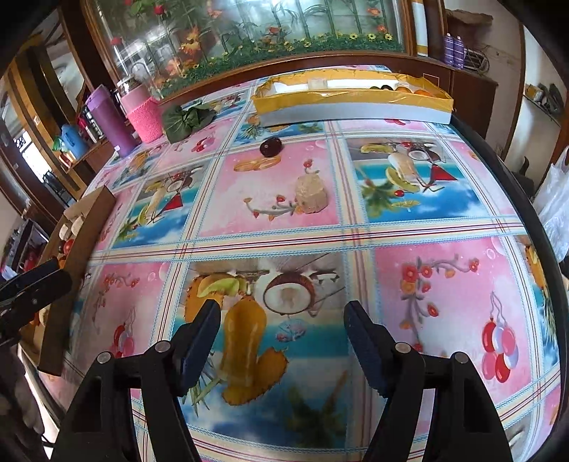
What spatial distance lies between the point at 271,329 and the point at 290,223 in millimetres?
83

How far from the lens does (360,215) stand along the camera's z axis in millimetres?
162

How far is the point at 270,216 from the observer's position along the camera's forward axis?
0.182m

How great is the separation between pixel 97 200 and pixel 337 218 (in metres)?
0.341

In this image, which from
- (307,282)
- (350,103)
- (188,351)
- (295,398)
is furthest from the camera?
(350,103)

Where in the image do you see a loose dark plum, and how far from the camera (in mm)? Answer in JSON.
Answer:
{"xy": [270, 146], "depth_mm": 222}

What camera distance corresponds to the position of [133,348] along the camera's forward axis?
13.7 cm

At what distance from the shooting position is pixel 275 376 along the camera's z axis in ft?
0.363

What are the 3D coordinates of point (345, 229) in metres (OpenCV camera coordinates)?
(0.048, -0.012, 0.158)

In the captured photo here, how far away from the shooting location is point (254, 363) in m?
0.118

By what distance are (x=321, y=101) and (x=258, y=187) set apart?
0.150 m

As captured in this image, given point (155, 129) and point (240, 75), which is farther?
point (240, 75)

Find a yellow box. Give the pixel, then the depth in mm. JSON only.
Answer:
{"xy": [355, 102], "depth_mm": 226}

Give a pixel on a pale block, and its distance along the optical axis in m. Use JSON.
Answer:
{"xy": [311, 194], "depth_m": 0.158}

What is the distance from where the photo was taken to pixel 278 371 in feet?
0.368

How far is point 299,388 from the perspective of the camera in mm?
104

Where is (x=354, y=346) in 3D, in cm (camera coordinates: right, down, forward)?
(3.5, 4.9, 9.3)

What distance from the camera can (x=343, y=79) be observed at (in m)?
0.328

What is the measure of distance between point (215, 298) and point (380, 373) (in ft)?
0.395

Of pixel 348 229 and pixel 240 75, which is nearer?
pixel 348 229
